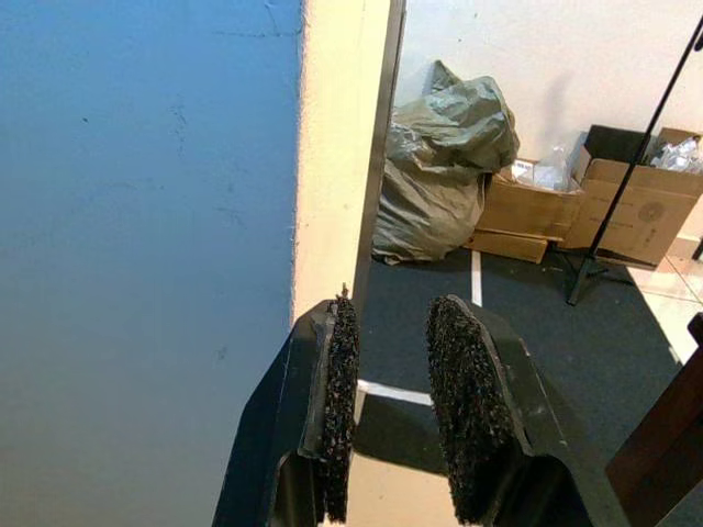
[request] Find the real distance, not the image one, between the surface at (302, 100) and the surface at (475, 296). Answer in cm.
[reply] 138.9 cm
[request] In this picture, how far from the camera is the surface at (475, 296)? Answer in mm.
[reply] 1460 mm
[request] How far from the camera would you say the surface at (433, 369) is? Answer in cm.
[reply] 10.9 cm
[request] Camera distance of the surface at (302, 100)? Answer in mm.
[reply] 147 mm
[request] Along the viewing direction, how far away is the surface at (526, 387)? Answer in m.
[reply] 0.073 m
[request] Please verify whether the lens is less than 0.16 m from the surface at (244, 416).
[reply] yes
